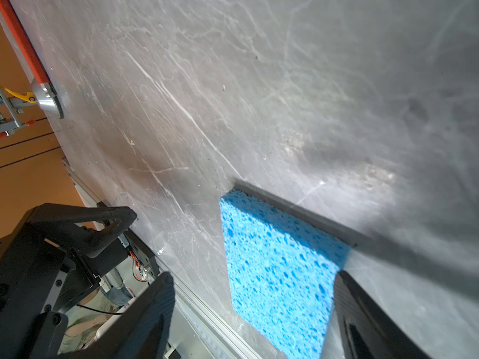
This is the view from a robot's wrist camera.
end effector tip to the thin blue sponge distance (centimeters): 3.0
